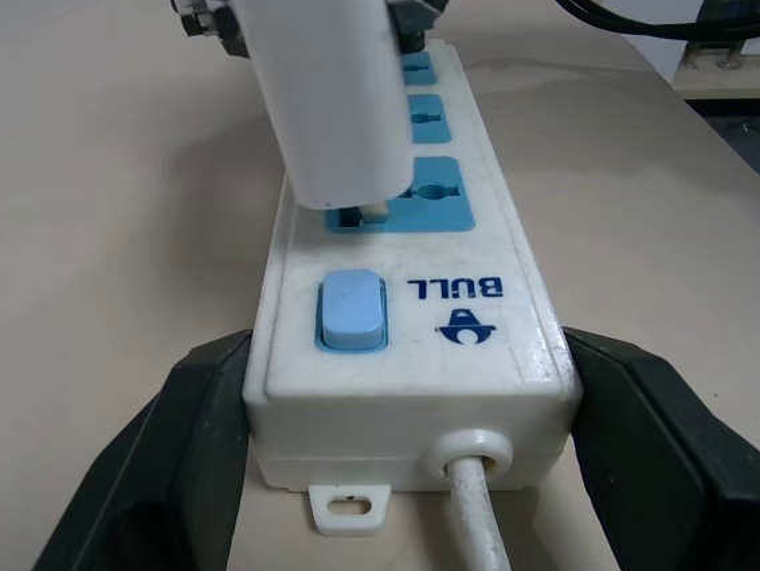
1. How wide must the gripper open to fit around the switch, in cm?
1.2 cm
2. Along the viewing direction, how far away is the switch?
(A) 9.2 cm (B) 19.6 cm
A
